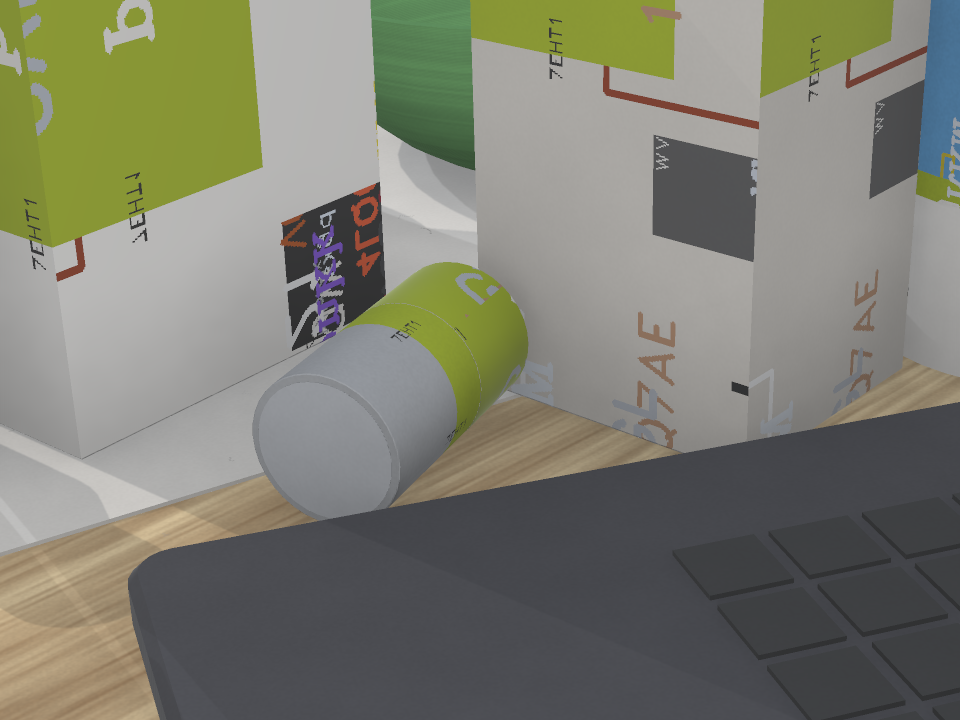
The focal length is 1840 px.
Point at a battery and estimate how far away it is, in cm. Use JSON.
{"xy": [390, 392], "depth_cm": 35.4}
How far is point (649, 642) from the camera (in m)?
0.306
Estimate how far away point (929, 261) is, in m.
0.413
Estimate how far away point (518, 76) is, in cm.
38.1
